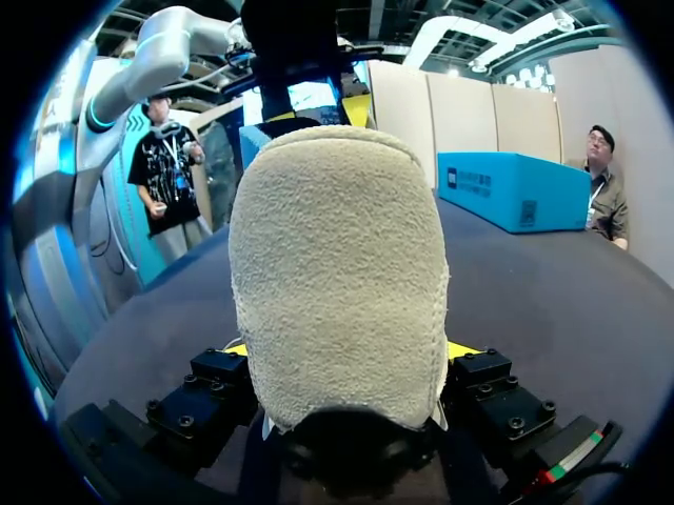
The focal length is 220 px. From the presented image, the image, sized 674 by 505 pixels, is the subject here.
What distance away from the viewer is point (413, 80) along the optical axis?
155.5 cm

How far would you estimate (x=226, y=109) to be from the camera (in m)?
1.724

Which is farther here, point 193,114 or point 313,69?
point 193,114

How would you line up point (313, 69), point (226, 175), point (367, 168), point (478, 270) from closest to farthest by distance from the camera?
point (367, 168)
point (313, 69)
point (478, 270)
point (226, 175)

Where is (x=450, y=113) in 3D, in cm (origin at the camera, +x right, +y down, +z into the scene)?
(98.6, -146.4, 171.7)

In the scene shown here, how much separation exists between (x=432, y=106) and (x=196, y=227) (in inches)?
89.13

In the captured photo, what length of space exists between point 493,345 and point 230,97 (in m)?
0.283

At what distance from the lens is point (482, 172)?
372 mm

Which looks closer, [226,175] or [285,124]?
[285,124]

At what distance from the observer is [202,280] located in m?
0.261

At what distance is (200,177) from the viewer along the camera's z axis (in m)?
1.920

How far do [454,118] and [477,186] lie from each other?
1.991m

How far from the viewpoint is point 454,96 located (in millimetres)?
1632

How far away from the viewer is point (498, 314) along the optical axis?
0.155m

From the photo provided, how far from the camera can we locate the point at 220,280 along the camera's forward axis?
0.256 metres

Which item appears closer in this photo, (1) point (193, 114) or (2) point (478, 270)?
(2) point (478, 270)

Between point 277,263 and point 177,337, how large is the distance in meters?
0.194

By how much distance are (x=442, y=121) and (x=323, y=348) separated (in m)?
2.382

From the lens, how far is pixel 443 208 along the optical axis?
496 millimetres

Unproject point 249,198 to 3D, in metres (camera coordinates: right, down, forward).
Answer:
(-0.029, -0.017, 0.056)

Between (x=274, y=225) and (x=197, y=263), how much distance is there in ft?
1.197

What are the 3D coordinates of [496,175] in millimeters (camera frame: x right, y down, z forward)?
(269, -156, 328)

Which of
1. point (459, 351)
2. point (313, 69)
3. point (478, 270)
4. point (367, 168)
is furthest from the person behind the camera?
point (478, 270)
